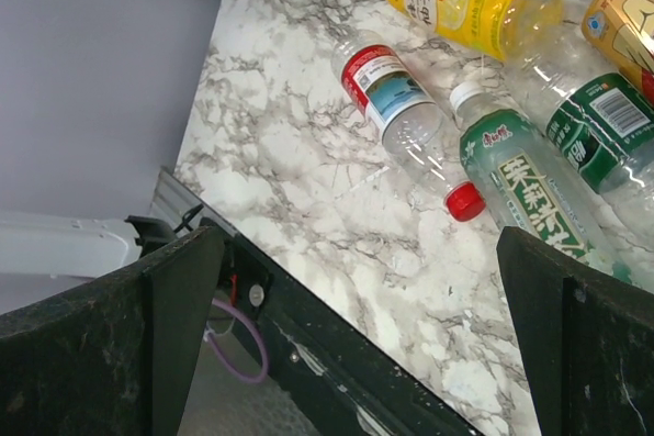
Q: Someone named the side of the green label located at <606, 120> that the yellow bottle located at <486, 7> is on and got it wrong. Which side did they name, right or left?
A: right
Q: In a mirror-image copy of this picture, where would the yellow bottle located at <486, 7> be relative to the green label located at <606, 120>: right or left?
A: right
